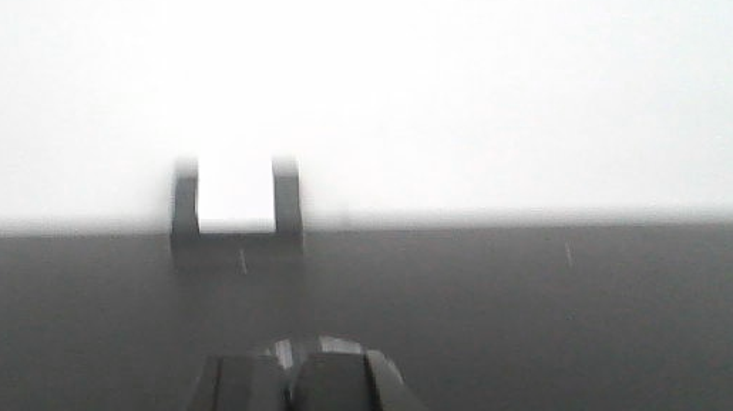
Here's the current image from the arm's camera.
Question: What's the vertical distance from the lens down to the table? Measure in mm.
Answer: 258 millimeters.

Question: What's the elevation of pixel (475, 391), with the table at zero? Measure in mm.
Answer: 0 millimeters.

